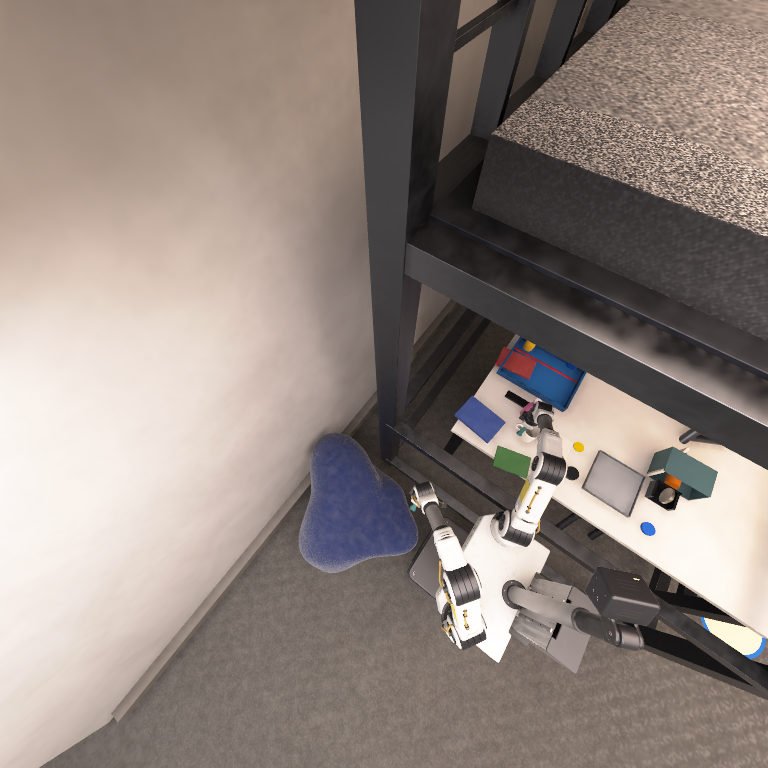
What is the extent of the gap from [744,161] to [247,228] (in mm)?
935

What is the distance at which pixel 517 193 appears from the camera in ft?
1.859

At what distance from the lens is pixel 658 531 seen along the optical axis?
151.0 cm

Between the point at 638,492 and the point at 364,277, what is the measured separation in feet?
5.337

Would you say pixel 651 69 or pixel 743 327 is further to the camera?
pixel 651 69

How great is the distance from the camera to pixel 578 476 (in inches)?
63.07

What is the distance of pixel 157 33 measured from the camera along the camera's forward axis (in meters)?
0.502

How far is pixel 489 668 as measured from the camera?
6.161 ft

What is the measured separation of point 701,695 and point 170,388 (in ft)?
9.956

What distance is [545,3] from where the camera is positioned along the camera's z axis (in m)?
1.439

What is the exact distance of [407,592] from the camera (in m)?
2.040

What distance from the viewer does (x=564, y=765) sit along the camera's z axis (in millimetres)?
1705

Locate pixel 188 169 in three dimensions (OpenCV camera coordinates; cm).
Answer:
(-37.8, -41.5, 63.8)

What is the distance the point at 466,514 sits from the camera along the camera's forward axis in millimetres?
2095

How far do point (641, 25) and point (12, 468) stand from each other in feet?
5.231

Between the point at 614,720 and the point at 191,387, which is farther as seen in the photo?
the point at 614,720

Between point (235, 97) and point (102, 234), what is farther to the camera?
point (235, 97)

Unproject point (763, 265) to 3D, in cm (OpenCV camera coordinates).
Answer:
(50.8, -15.9, 44.2)

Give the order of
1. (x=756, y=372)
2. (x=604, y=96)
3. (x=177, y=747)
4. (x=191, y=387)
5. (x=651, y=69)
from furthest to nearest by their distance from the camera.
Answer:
1. (x=177, y=747)
2. (x=191, y=387)
3. (x=651, y=69)
4. (x=604, y=96)
5. (x=756, y=372)

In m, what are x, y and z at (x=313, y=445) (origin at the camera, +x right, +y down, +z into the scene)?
(-0.441, 0.385, 2.066)

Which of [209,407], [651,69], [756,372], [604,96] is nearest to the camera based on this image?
[756,372]

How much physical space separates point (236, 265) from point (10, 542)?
2.704ft

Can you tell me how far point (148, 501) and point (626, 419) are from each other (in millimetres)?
2163
